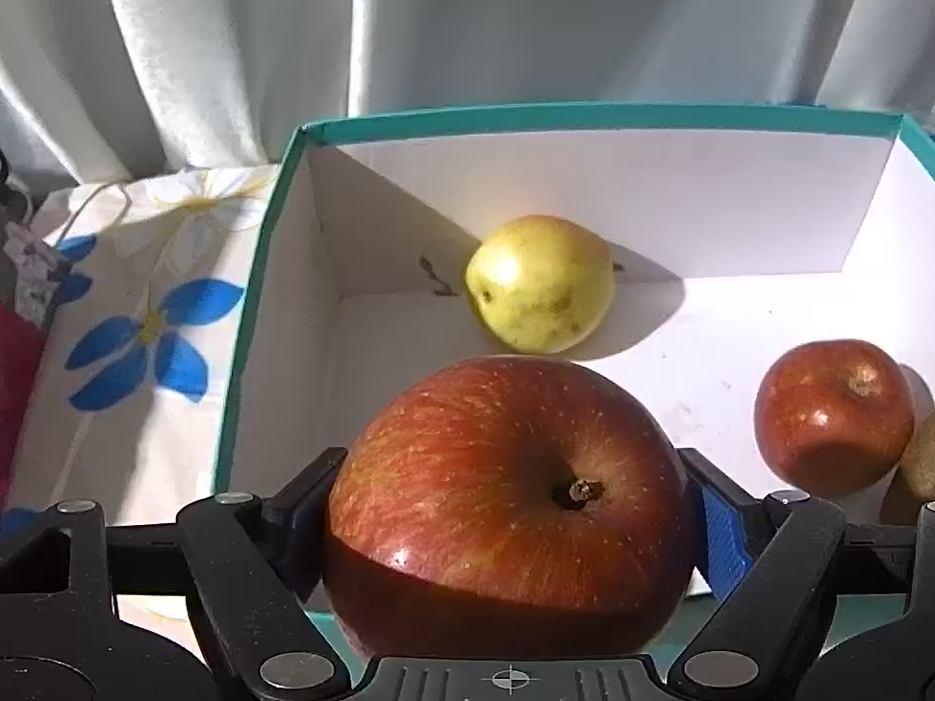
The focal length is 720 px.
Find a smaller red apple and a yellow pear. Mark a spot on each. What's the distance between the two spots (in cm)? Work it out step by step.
Smaller red apple: at (834, 401), depth: about 25.8 cm
Yellow pear: at (541, 275), depth: about 30.4 cm
Offset across the image: about 12.3 cm
Depth offset = 30.4 - 25.8 = 4.6 cm
Straight-line distance = sqrt(offset across the image^2 + depth offset^2) = sqrt(12.3^2 + 4.6^2) = 13.1 cm
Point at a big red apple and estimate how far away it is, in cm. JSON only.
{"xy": [508, 514], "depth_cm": 9.5}
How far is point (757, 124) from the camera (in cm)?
30.6
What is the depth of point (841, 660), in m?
0.058
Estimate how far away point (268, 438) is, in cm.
23.0
